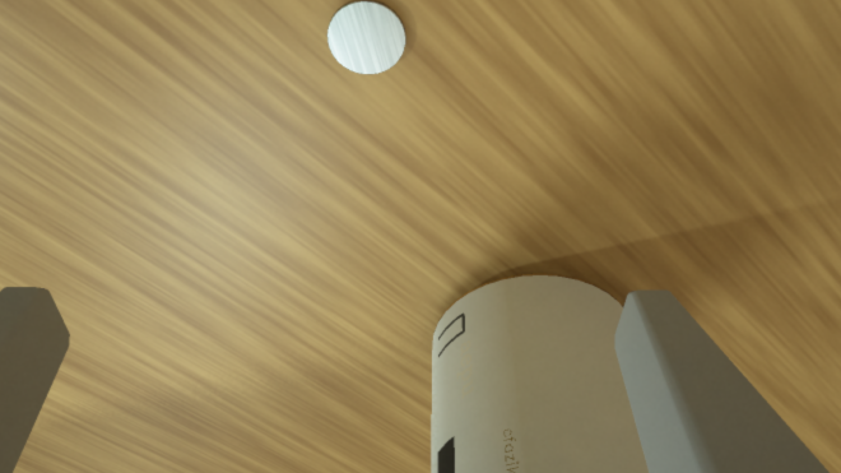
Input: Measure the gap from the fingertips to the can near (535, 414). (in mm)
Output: 97 mm
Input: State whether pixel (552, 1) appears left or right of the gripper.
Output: right
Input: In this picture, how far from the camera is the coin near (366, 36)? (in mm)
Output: 179 mm
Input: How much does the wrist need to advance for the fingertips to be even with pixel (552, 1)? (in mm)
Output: 92 mm
